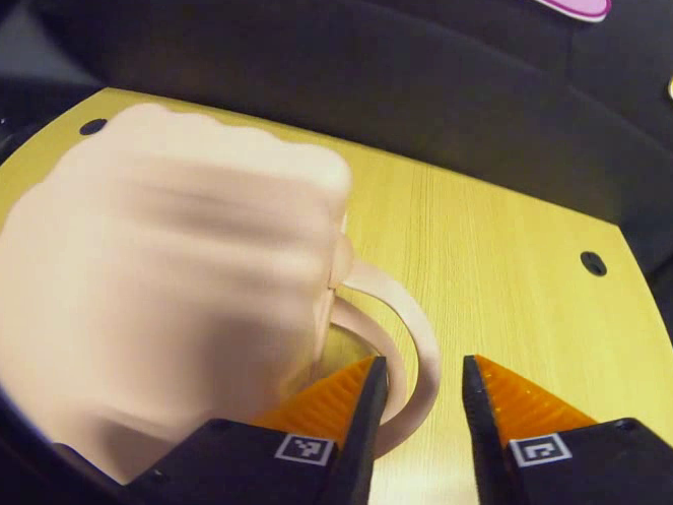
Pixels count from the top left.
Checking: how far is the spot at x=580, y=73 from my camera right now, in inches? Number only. 9.5
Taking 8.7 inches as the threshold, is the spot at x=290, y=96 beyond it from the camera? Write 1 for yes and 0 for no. 1
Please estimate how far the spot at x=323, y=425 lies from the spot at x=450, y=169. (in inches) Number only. 17.9
